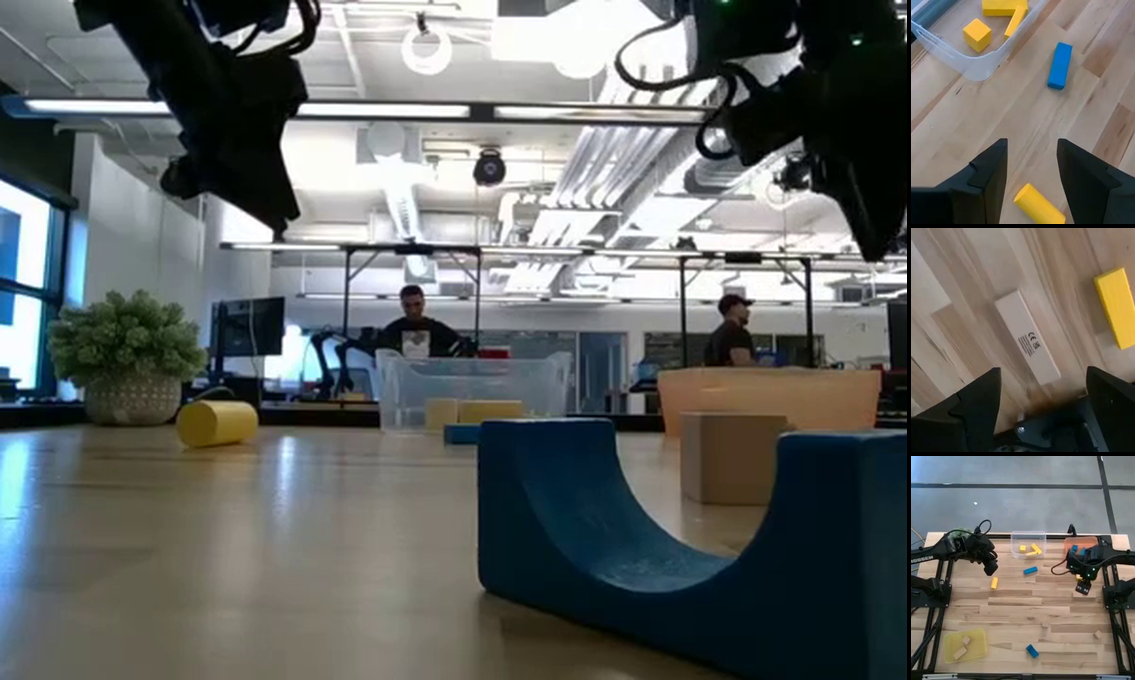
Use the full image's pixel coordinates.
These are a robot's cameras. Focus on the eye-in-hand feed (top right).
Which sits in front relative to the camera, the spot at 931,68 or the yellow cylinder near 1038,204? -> The yellow cylinder near 1038,204
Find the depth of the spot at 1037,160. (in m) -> 0.279 metres
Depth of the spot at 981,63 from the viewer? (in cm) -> 24.4 centimetres
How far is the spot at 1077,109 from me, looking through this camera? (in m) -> 0.310 metres
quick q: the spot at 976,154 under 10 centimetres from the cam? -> No
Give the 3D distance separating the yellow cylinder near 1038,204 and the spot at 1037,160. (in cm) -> 5.9 centimetres
